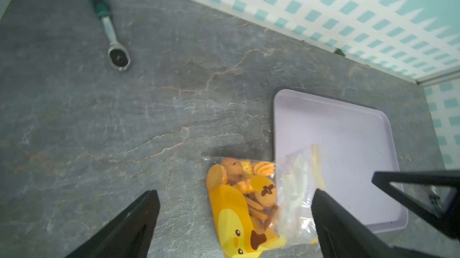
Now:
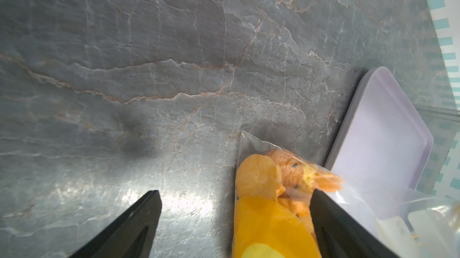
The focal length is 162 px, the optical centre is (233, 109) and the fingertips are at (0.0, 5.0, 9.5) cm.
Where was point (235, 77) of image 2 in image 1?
[189, 132]
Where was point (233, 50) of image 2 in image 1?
[184, 120]
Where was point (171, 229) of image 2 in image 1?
[178, 224]
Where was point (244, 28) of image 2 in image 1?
[187, 109]
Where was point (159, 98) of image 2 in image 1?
[155, 154]
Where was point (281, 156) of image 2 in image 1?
[226, 162]
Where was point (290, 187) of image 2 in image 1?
[237, 177]
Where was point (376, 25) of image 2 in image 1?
[269, 71]
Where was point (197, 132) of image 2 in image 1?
[177, 165]
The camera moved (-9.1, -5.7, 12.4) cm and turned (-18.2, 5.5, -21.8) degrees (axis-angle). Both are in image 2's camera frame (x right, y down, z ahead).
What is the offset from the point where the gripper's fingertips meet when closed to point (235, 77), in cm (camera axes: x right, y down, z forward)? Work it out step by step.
Same point in image 1: (189, 132)
Lens distortion: small
With the camera's turn undone = (189, 132) rotated by (18.2, -5.5, 21.8) degrees = (175, 59)
Shift in x = 175 − 235 = -60 px
Pixels from centre = 175 − 233 = -58 px
Depth = (focal length × move right − pixels from centre × move ahead) / shift = (162 × (-9.1) − (-58) × 12.4) / (-60) = (-1474.2 − (-719.2)) / (-60) = -755 / (-60) = 12.6 cm
Right of the camera ≈ 0.1 cm
Down from the camera ≈ -2.3 cm
Offset = (right, down, depth) − fingertips = (0.1, -2.3, 12.6) − (0.0, 5.0, 9.5) = (0.1, -7.3, 3.1) cm
Between the fingers? no
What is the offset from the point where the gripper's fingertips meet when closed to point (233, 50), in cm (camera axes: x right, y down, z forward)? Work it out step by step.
Same point in image 1: (184, 120)
Lens distortion: small
With the camera's turn undone = (184, 120) rotated by (18.2, -5.5, 21.8) degrees = (173, 44)
Shift in x = 173 − 233 = -60 px
Pixels from centre = 173 − 233 = -60 px
Depth = (focal length × move right − pixels from centre × move ahead) / shift = (162 × (-9.1) − (-60) × 12.4) / (-60) = (-1474.2 − (-744)) / (-60) = -730.2 / (-60) = 12.2 cm
Right of the camera ≈ 0.0 cm
Down from the camera ≈ -4.1 cm
Offset = (right, down, depth) − fingertips = (0.0, -4.1, 12.2) − (0.0, 5.0, 9.5) = (0.0, -9.1, 2.7) cm
Between the fingers? no
